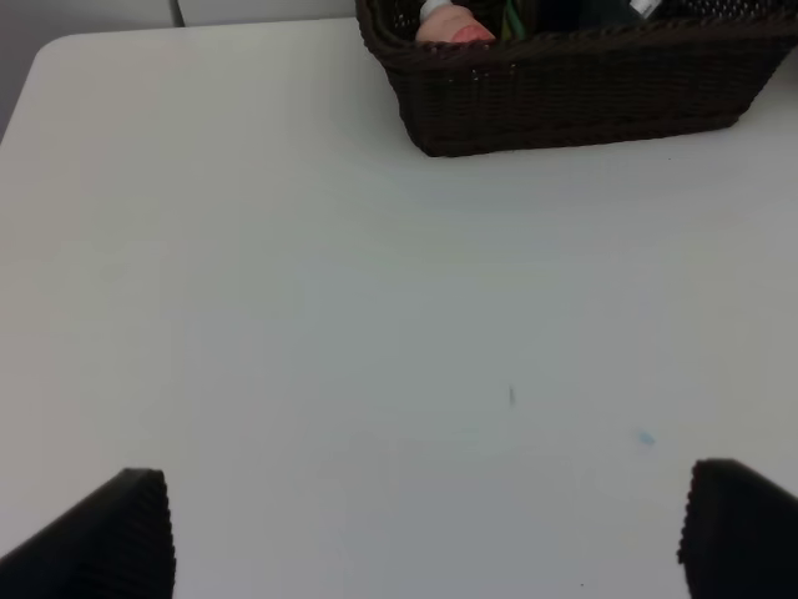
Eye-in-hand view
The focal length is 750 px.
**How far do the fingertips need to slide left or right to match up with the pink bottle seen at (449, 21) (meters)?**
right: 0.027 meters

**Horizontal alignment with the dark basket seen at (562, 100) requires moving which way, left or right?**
right

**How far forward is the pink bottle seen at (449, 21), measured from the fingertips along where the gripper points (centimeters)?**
42.1 centimeters

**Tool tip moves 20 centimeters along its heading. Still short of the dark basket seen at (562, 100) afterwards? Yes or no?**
yes

